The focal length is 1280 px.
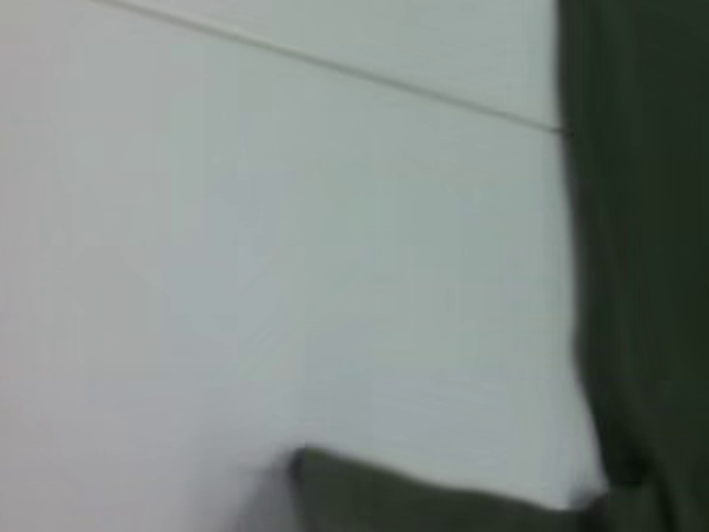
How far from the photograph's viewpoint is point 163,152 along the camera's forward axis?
342mm

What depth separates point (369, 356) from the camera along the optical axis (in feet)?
1.092

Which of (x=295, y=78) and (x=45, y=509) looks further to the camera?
(x=295, y=78)

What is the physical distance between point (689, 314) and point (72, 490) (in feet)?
0.624

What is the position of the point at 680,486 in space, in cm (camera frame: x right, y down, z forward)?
(8.6, 5.8, 34.3)

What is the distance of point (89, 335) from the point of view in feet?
1.004

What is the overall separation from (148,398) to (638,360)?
5.60 inches

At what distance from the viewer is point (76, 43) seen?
13.82 inches

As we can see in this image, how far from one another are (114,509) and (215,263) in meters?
0.072

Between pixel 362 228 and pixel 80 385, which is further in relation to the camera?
pixel 362 228

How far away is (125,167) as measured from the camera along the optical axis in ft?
1.101

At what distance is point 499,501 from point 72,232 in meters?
0.126

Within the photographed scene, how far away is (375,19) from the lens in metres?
0.400

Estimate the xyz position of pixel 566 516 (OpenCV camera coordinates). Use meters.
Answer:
(0.054, 0.064, 0.329)

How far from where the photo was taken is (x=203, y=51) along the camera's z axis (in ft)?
1.203

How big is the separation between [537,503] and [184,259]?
10.9 centimetres

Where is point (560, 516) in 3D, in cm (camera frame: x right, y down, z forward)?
(5.2, 6.3, 32.8)

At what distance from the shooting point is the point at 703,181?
0.415 meters

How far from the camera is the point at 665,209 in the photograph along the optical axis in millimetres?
401

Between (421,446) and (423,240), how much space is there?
64mm

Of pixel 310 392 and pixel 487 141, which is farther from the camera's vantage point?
pixel 487 141
